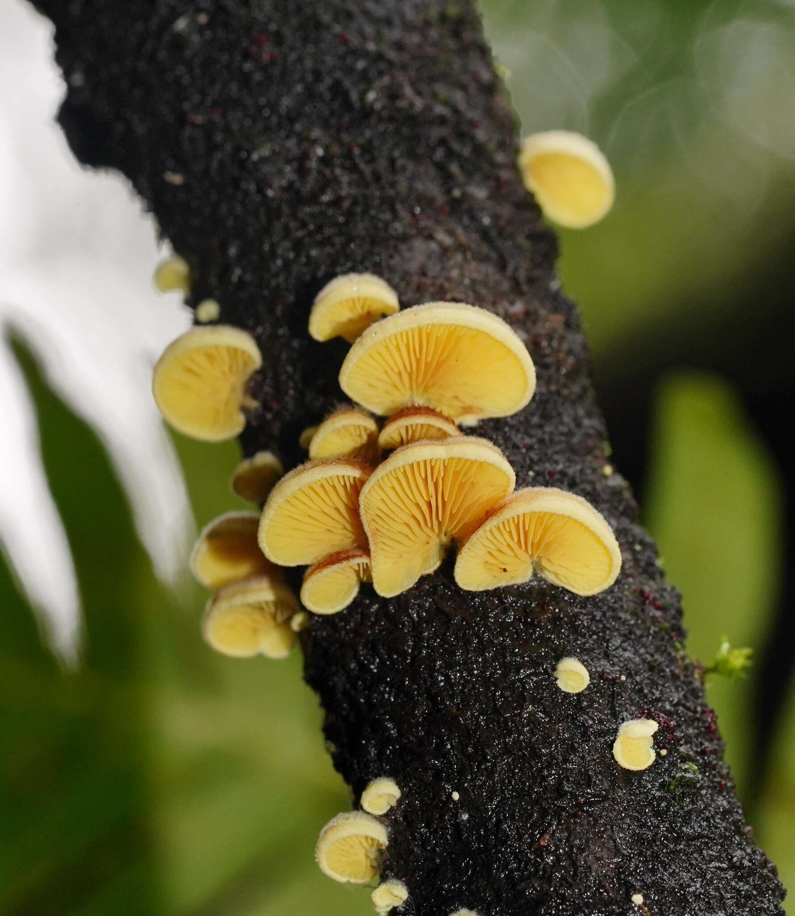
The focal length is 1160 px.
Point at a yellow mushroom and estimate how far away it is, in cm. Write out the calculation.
Pixel: (441, 365)
Edges: (344, 363), (534, 368)
Apparent span = sqrt((534 - 344)^2 + (368 - 363)^2) = 190 px
Real span ≈ 1.8 cm
Depth = focal length * real span / apparent span = 1160 * 1.8 / 190 = 11.0 cm
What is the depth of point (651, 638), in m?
0.11
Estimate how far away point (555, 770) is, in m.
0.10
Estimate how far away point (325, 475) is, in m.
0.10
